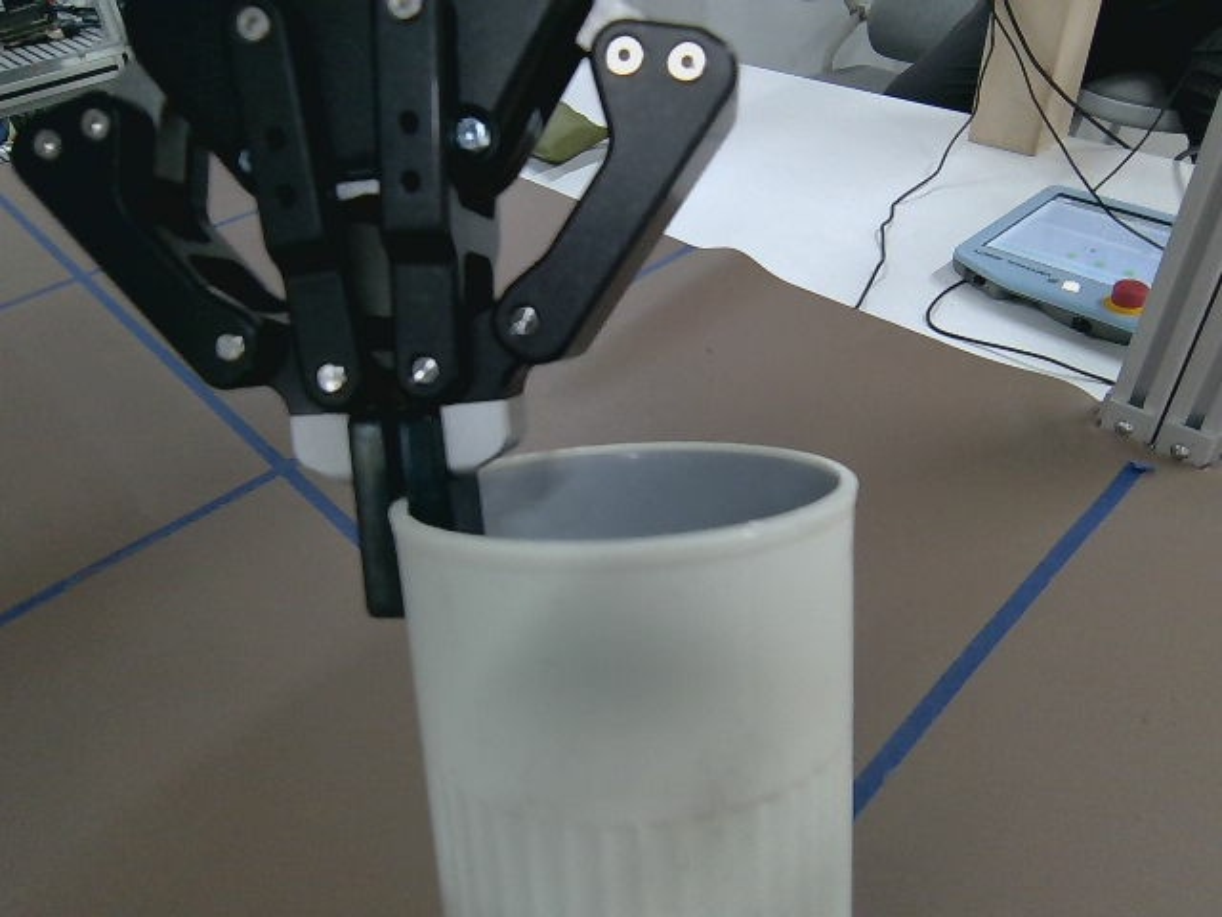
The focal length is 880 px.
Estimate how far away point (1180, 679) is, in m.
0.41
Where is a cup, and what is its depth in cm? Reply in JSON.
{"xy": [634, 650], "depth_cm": 15.0}
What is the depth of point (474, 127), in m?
0.16
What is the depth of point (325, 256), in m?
0.17
